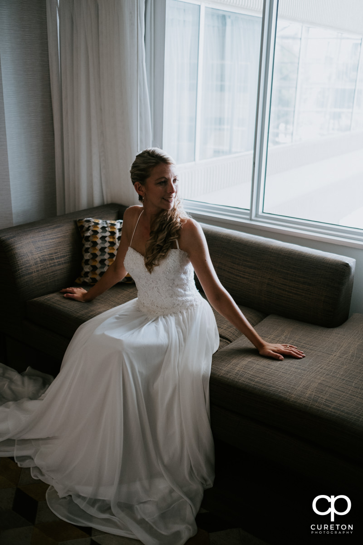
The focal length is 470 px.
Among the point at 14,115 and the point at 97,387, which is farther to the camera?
the point at 14,115

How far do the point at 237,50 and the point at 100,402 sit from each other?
232 centimetres

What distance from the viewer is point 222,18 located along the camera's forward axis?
300cm

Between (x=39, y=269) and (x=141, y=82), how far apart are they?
141 cm

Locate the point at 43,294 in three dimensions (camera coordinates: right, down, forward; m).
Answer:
(-0.81, 0.13, 2.76)

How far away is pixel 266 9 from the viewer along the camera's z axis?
2754 millimetres

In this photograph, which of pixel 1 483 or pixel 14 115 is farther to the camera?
pixel 14 115

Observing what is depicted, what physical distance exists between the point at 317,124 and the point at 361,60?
1.32 feet

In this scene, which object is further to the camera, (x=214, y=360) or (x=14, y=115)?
(x=14, y=115)

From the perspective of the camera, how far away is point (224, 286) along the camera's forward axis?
8.91 feet

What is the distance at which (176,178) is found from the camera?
213 centimetres

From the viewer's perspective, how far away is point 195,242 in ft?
6.91

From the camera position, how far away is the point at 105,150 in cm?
340

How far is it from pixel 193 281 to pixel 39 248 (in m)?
1.00

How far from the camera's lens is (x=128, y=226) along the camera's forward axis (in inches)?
92.5

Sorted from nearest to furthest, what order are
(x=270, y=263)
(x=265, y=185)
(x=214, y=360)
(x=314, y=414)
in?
(x=314, y=414), (x=214, y=360), (x=270, y=263), (x=265, y=185)

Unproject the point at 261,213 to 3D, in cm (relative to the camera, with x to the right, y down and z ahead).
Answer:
(53, -39, 312)

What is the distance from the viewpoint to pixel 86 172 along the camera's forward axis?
3.44 m

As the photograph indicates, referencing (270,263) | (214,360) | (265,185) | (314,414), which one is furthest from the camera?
(265,185)

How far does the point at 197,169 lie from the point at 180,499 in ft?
7.45

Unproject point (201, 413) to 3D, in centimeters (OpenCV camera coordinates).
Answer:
(8, 58, 194)

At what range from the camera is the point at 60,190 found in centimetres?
361

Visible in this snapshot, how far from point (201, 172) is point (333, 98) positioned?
1043 mm
